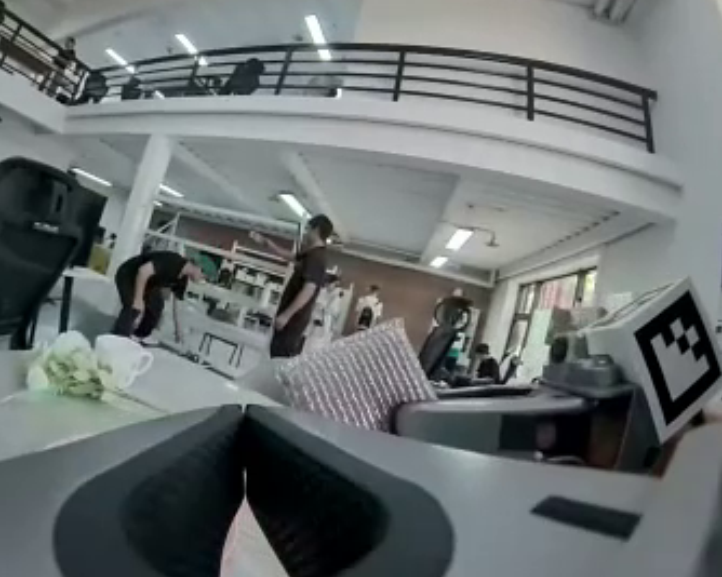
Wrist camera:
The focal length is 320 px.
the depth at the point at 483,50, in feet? 9.0
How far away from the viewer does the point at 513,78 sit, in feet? 8.7
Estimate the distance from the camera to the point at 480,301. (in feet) 20.0
